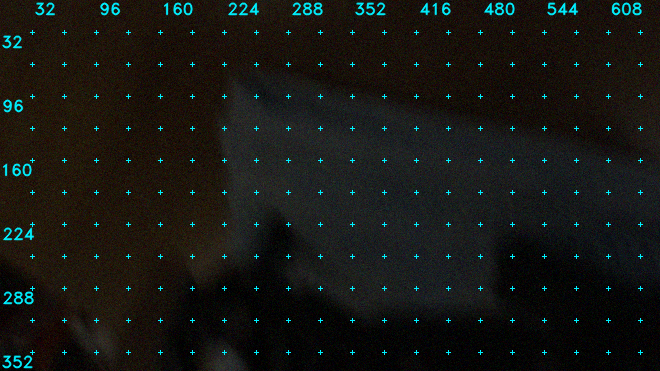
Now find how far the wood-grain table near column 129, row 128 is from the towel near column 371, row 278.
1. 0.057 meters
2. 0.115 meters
2
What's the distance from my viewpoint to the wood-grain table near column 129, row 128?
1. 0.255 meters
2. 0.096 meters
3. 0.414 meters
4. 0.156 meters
4
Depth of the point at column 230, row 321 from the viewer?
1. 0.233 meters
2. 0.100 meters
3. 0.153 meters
2
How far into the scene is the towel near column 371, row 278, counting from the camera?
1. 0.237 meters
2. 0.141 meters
2
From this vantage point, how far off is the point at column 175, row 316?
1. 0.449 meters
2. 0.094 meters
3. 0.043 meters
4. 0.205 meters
2
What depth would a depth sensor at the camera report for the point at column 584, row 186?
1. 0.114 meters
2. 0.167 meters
1
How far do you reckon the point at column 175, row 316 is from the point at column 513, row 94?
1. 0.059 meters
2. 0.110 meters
2
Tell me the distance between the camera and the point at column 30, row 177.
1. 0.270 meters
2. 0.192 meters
2
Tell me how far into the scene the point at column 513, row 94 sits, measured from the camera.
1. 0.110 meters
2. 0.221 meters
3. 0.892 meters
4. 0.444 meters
1
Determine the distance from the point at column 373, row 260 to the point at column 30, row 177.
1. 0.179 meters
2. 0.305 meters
1
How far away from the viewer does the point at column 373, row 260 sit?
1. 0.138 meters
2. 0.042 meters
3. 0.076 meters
1
